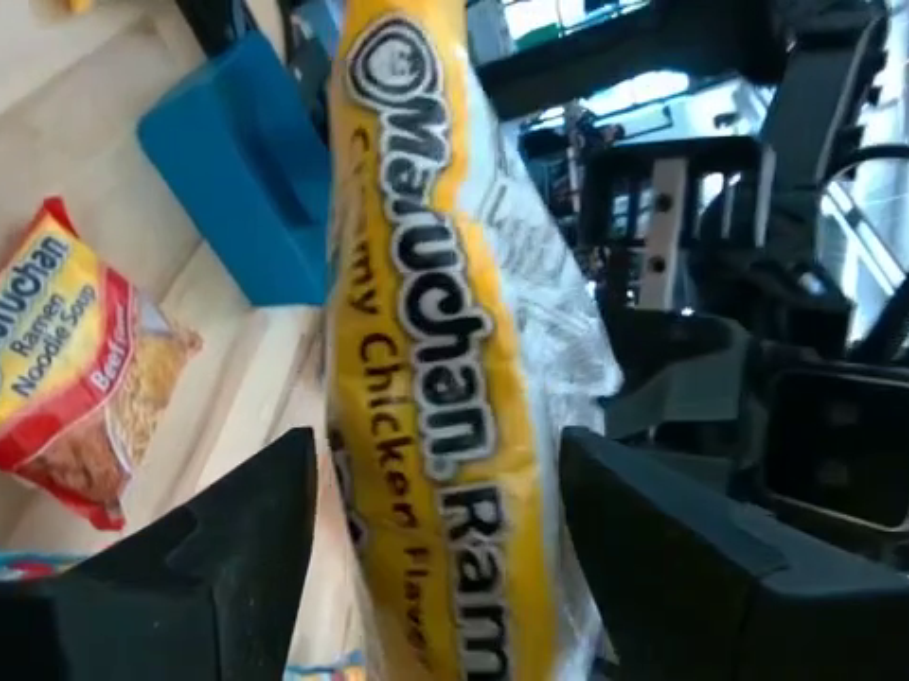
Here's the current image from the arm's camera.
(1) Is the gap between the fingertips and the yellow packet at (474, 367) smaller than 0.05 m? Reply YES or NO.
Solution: YES
